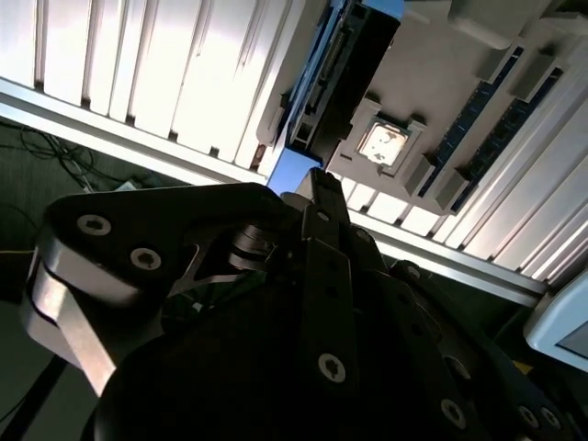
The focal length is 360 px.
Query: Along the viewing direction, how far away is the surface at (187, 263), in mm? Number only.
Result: 97
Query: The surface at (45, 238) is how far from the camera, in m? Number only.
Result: 0.071
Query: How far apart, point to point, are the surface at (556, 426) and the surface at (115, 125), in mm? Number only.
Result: 359
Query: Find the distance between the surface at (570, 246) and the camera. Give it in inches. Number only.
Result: 15.4
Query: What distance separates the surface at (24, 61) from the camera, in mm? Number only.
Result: 303
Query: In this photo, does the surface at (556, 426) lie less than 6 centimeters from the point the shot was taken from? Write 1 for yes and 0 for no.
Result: 0
